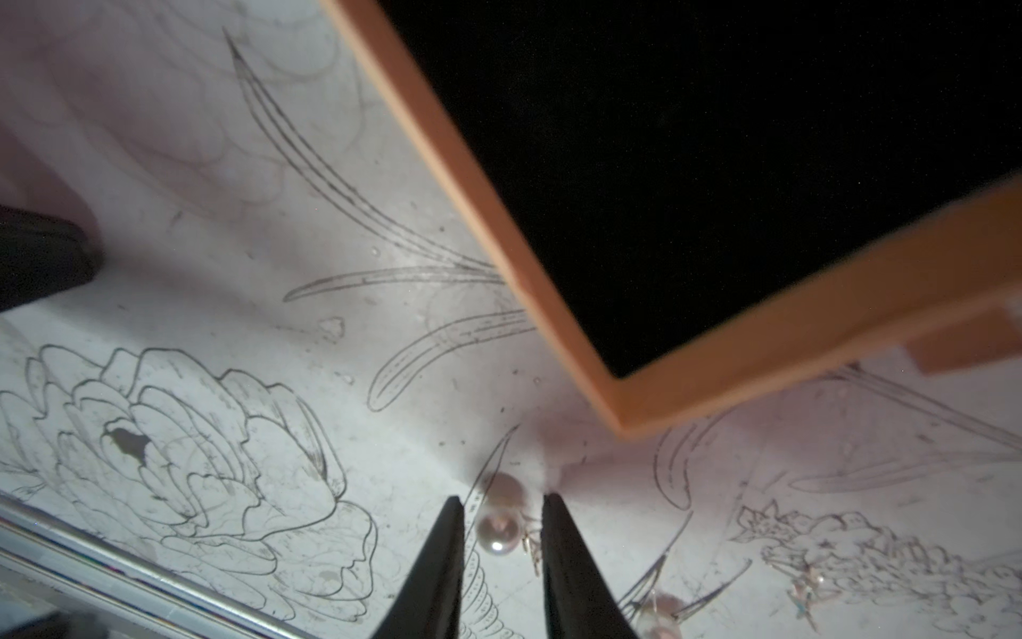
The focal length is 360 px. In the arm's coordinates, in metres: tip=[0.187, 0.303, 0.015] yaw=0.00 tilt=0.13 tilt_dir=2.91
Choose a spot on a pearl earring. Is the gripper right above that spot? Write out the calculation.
Pearl earring: pixel (497, 533)
Going straight down, the gripper lands at: (508, 487)
Offset right in the picture ≈ -0.003 m
Offset up in the picture ≈ -0.012 m
Picture right, in the arm's axes = (cos(yaw), sin(yaw)) = (cos(0.00), sin(0.00)) = (1.000, 0.000)
Picture up, in the arm's axes = (-sin(yaw), cos(yaw)) = (0.000, 1.000)
Move = offset right × picture right + offset up × picture up = -0.003 × (1.000, 0.000) + (-0.012) × (0.000, 1.000) = (-0.003, -0.012) m
New position = tip + move = (0.187, 0.303) + (-0.003, -0.012) = (0.184, 0.291) m
Distance to move = √((-0.003)² + (-0.012)²) = 0.012 m
Lined up (within 0.02 m)? 0.012 < 0.02, so yes
